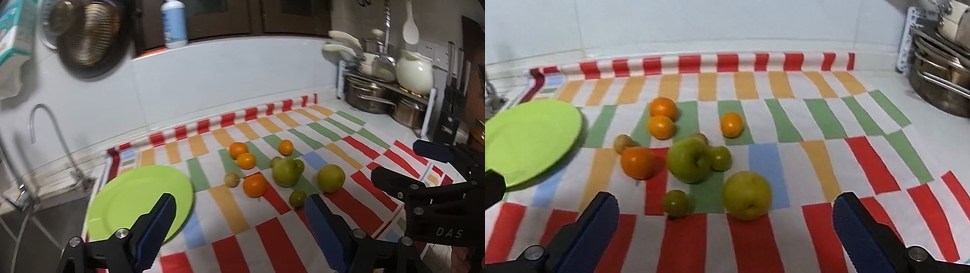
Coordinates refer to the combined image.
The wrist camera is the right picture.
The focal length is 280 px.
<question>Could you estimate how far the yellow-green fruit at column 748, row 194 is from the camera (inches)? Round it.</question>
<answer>10 inches</answer>
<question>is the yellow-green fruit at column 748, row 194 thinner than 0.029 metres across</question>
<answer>no</answer>
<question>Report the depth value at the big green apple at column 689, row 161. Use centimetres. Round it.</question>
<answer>29 centimetres</answer>
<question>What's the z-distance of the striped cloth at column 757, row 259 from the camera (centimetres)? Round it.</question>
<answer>23 centimetres</answer>
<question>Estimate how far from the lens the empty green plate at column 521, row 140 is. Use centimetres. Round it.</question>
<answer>35 centimetres</answer>
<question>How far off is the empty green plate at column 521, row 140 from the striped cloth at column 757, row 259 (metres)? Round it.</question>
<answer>0.38 metres</answer>
